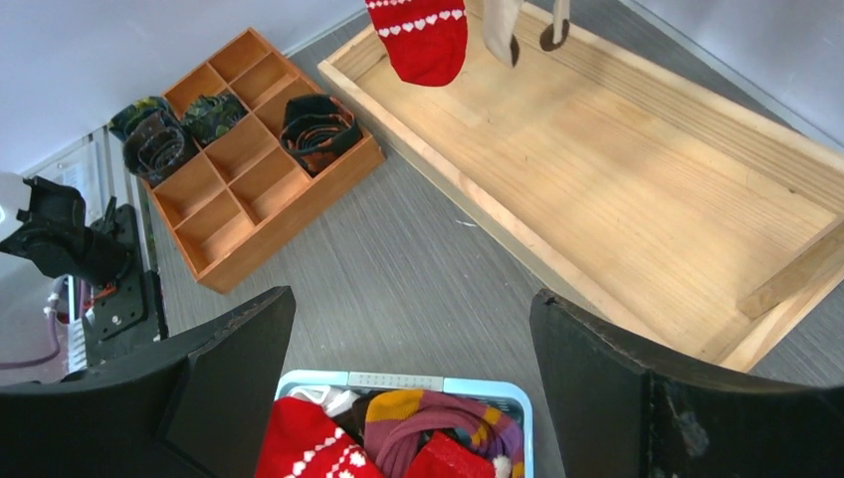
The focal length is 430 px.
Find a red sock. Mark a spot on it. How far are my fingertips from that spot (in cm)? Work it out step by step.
Where the fingertips would meet: at (408, 296), depth ≈ 14.9 cm
Red sock: at (420, 25), depth ≈ 34.9 cm
Ahead = object depth - fingertip depth = 34.9 - 14.9 = 20.0 cm
Right of the fingertips ≈ 0.6 cm
Down from the fingertips ≈ -19.6 cm
Total distance = √(ahead² + right² + down²) = √(20.0² + 0.6² + (-19.6)²) = 28.0 cm
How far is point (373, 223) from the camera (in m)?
0.507
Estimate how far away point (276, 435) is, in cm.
33.4
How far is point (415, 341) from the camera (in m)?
0.434
